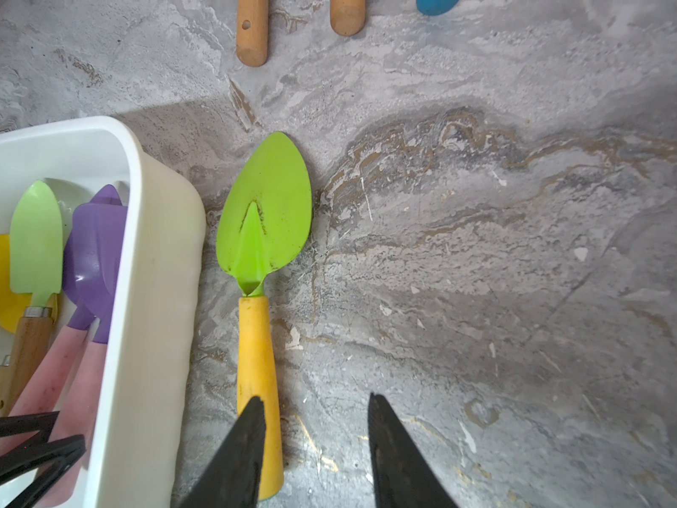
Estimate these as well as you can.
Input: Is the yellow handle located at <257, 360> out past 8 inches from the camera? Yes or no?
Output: no
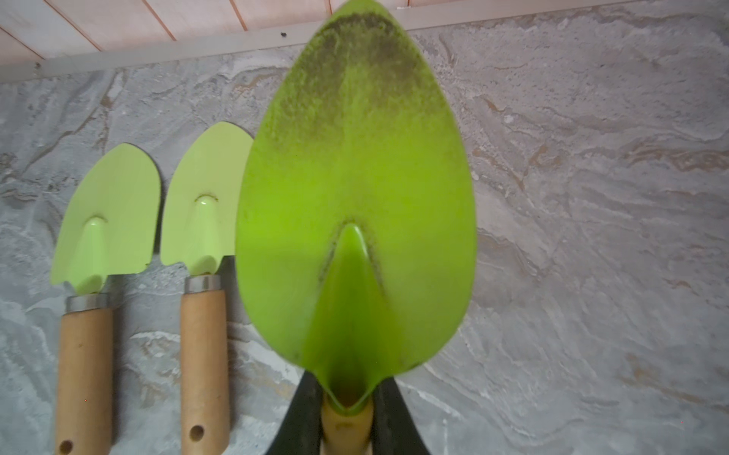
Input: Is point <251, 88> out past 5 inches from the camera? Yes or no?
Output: yes
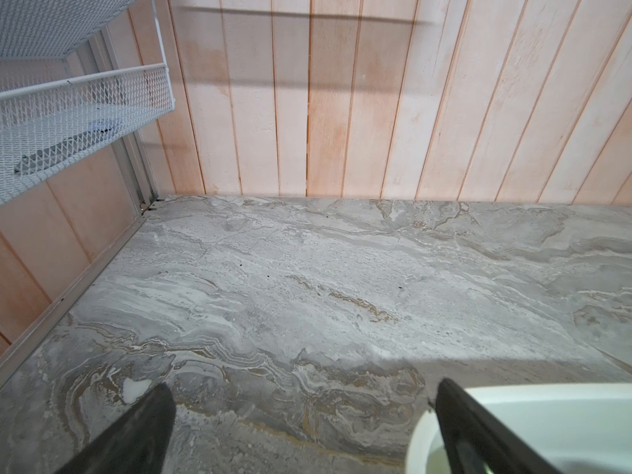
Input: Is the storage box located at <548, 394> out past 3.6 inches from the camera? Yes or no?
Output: yes
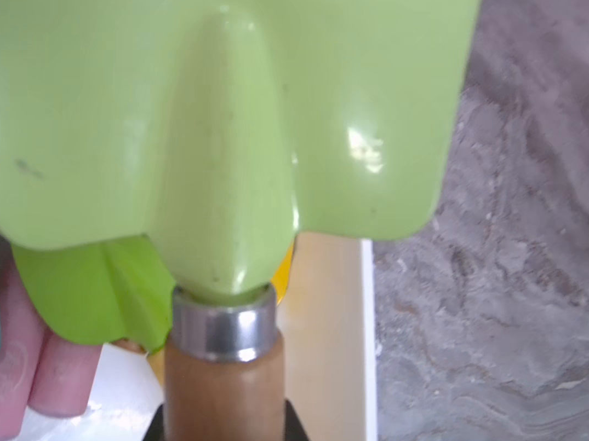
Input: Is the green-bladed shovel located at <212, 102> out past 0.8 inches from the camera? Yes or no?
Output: yes
